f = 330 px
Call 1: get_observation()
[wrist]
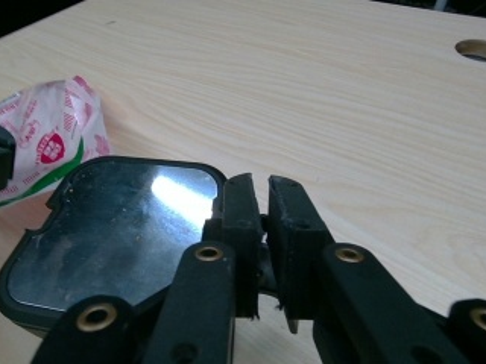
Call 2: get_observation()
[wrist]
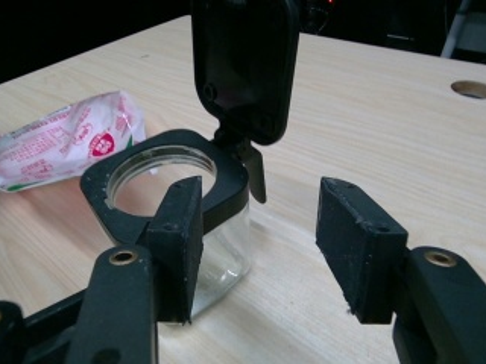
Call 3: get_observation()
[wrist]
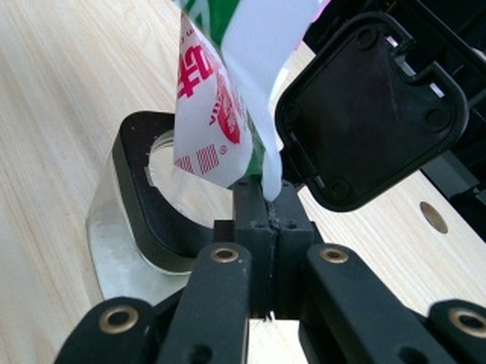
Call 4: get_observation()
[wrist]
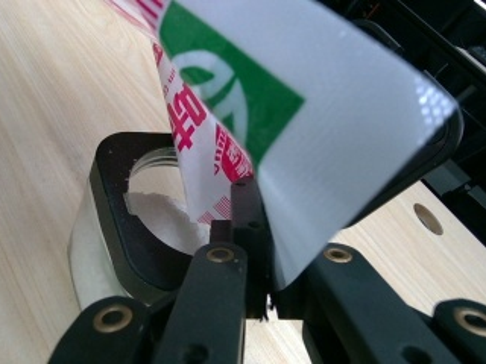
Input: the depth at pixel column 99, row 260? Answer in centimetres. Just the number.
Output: 13.1
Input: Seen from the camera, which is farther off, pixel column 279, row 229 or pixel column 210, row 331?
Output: pixel column 279, row 229
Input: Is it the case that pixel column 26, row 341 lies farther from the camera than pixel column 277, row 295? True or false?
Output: true
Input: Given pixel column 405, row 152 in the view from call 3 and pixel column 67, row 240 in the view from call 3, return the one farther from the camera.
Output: pixel column 67, row 240 in the view from call 3
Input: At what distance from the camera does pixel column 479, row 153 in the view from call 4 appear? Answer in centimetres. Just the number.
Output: 160.0
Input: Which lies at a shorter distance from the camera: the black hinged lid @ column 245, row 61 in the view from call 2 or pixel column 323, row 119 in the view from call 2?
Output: black hinged lid @ column 245, row 61 in the view from call 2
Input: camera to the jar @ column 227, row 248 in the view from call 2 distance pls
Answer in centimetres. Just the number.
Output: 18.3
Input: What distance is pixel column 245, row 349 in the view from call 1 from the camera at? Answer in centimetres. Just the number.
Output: 17.1
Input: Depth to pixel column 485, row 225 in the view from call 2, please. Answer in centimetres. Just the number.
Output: 24.5
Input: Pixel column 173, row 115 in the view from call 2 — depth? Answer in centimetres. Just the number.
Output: 37.8
